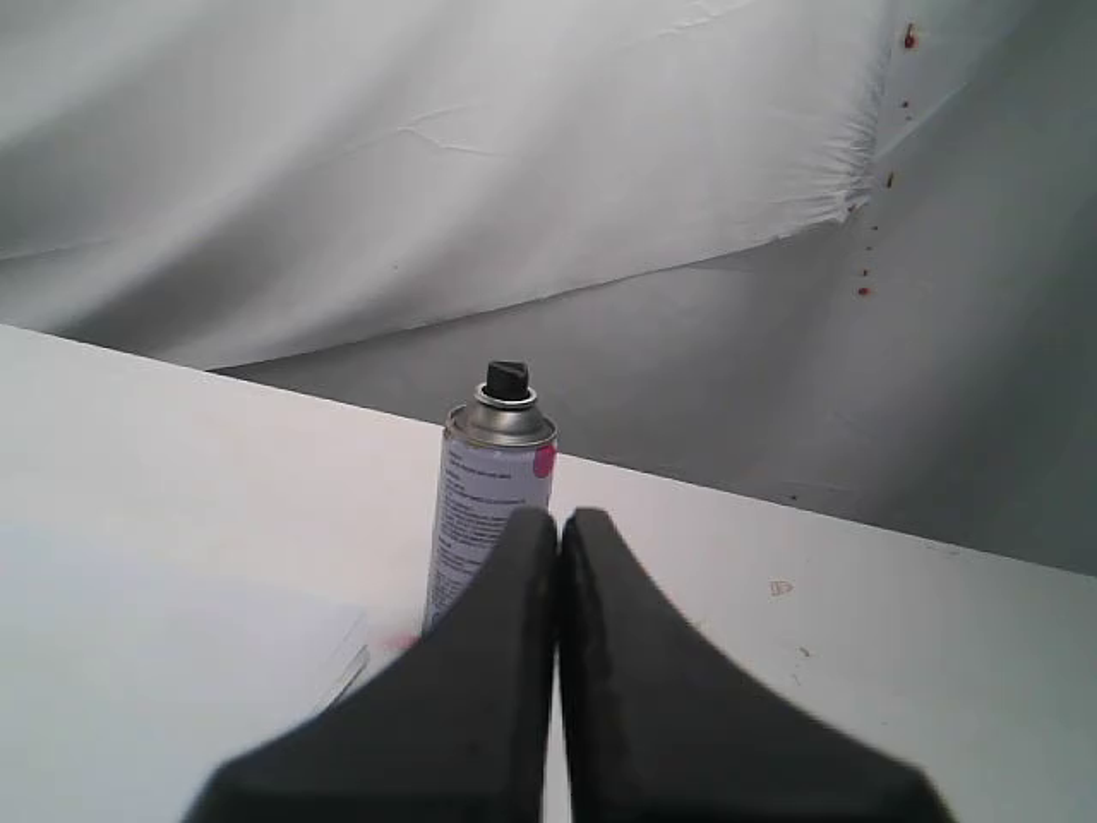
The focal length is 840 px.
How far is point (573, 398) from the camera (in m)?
1.033
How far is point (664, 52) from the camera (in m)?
0.895
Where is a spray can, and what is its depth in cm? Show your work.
Location: (485, 499)
Edges: (437, 492), (547, 503)
Apparent size = sqrt((547 - 437)^2 + (503 - 492)^2) = 111 px
Physical size: about 5.7 cm
Depth = focal length * physical size / apparent size = 840 * 5.7 / 111 = 43.1 cm
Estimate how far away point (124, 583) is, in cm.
48.5
